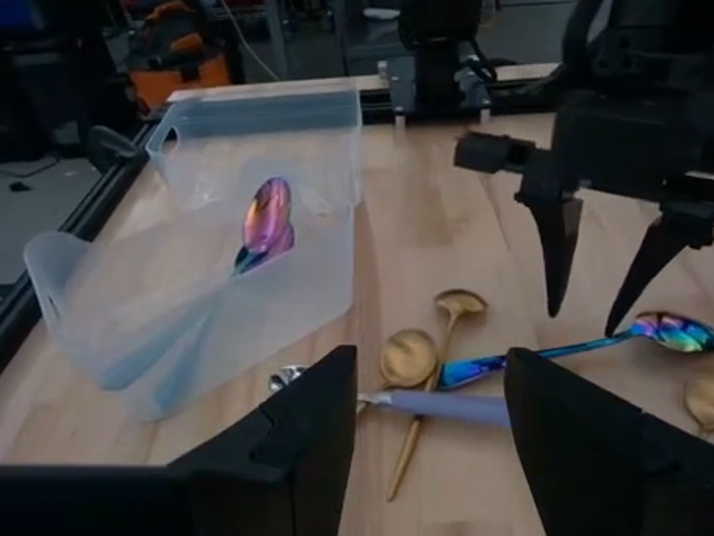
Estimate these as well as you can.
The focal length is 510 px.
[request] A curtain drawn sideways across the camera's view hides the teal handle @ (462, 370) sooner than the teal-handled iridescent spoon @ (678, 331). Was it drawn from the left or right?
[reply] left
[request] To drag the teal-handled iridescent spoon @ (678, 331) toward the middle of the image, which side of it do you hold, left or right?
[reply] left
